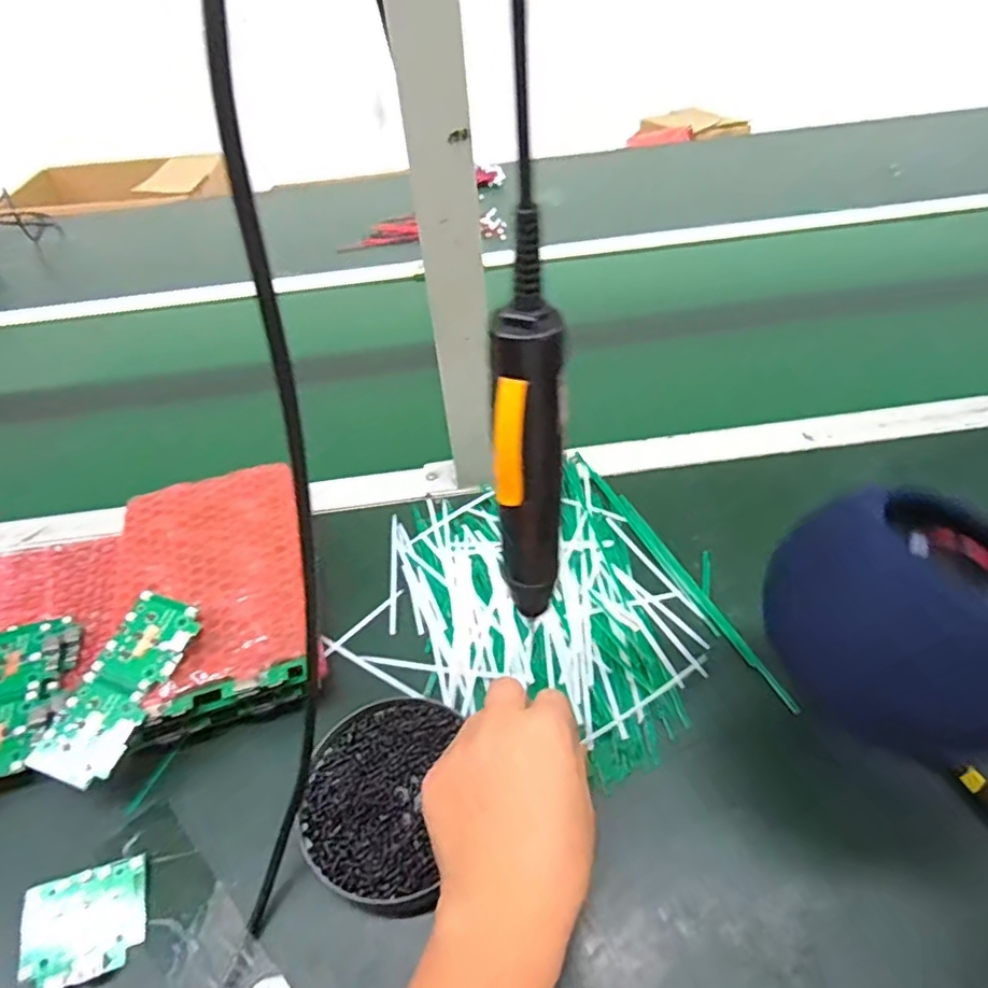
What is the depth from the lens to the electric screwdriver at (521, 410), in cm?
28.5
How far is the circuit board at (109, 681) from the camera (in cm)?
40.7
